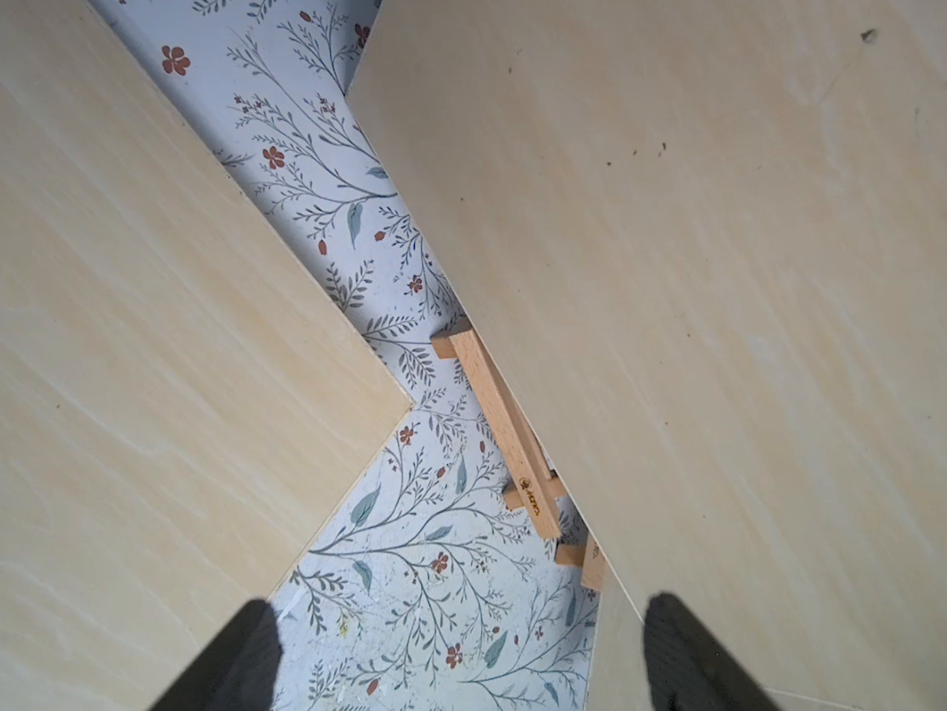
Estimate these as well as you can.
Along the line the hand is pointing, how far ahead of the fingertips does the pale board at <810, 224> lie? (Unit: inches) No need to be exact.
approx. 5 inches
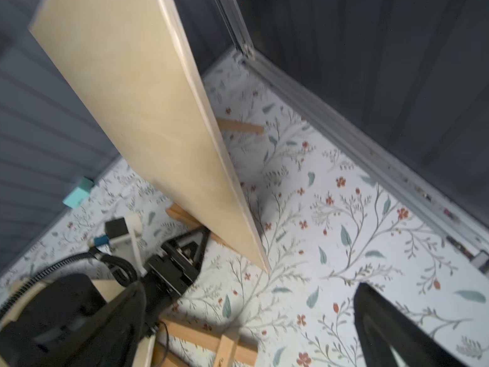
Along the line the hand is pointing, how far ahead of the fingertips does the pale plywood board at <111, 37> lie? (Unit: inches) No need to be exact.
approx. 4 inches
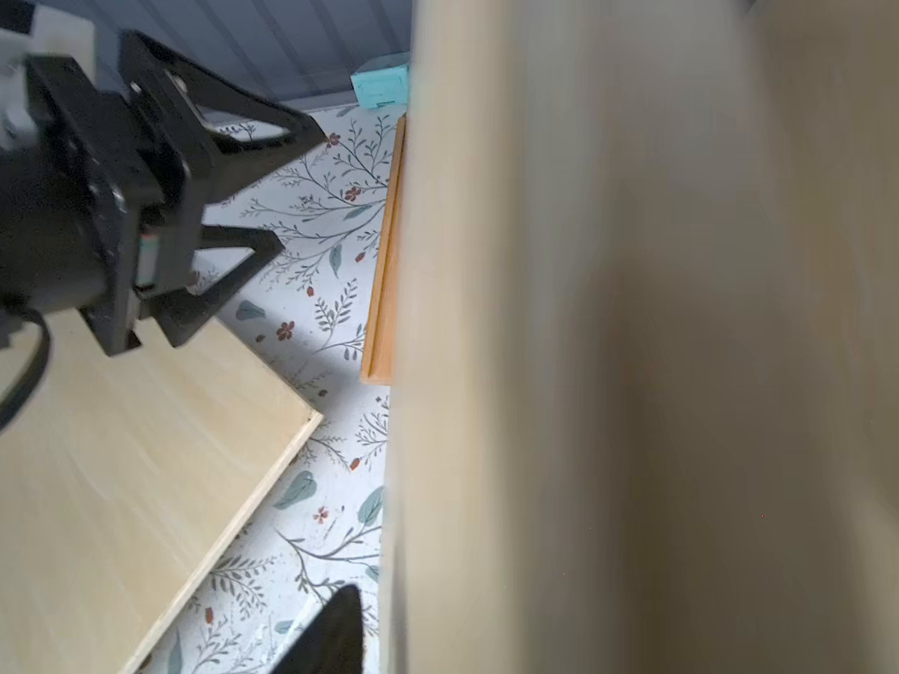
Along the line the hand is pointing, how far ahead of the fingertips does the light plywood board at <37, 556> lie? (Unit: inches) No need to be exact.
approx. 6 inches
